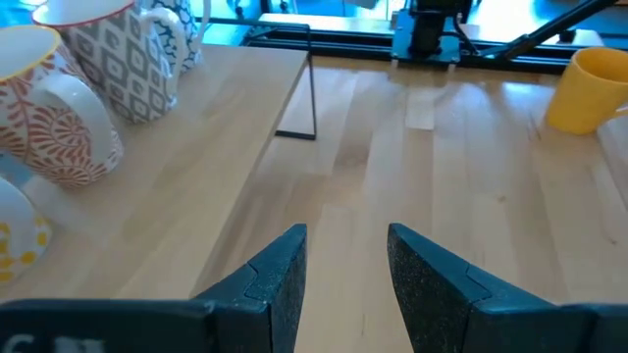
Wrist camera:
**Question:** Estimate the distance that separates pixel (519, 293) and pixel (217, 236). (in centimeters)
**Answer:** About 20.8 centimeters

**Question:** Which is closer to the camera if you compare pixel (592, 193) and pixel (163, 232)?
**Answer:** Pixel (163, 232)

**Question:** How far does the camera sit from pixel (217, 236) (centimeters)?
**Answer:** About 23.4 centimeters

